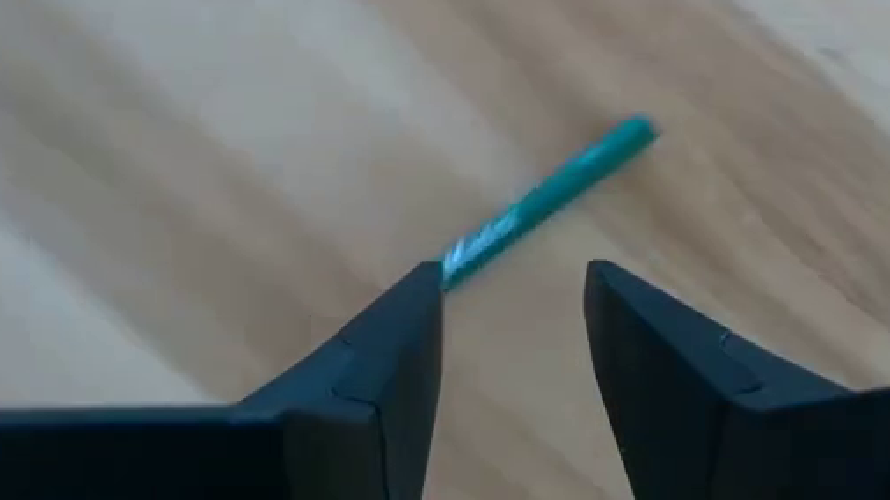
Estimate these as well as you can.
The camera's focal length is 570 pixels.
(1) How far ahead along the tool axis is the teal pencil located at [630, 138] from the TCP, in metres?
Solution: Approx. 0.046 metres
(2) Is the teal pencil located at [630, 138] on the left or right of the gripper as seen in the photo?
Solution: Right
